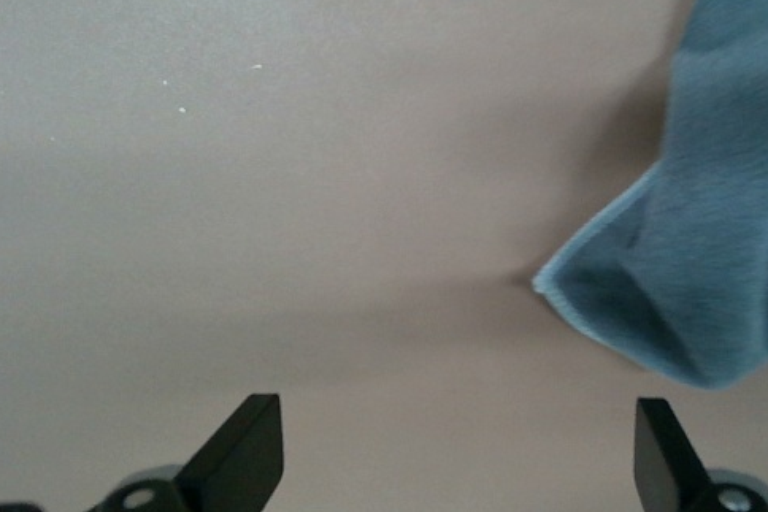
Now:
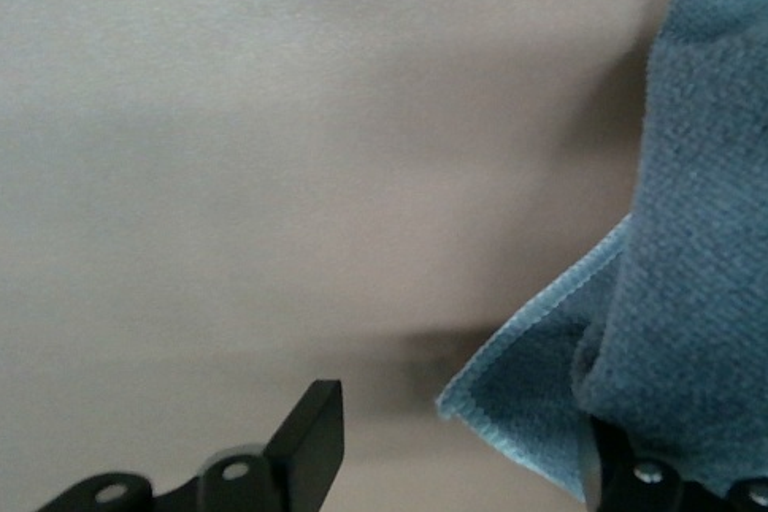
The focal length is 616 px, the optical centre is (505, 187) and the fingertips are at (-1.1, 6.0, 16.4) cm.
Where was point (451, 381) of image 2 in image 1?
[542, 269]
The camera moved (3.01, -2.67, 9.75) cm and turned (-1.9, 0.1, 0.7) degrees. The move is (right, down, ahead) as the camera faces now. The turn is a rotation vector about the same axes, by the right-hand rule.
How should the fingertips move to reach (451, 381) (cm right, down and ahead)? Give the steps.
In image 1: (542, 269)
Lens distortion: small
Without the rotation = (542, 269) rotated by (1.9, -0.1, -0.7) degrees = (542, 248)
Shift in y = 248 - 381 = -133 px
Pixels from centre = 248 - 187 = 61 px
Depth = (focal length * move down - pixels from centre * move ahead) / shift = (616 * (-2.67) - 61 * 9.75) / (-133) = (-1644.72 - 594.75) / (-133) = -2239.47 / (-133) = 16.8 cm
Right of the camera = (x - centre x) * depth / focal length = (451 - 505) * 16.8 / 616 = -1.5 cm
Down from the camera = (y - centre y) * depth / focal length = (381 - 187) * 16.8 / 616 = 5.3 cm
From the fingertips = (right, down, depth) - fingertips = (-1.5, 5.3, 16.8) - (-1.1, 6.0, 16.4) = (-0.4, -0.7, 0.4) cm
Would the fingertips close on that exact spot? maybe
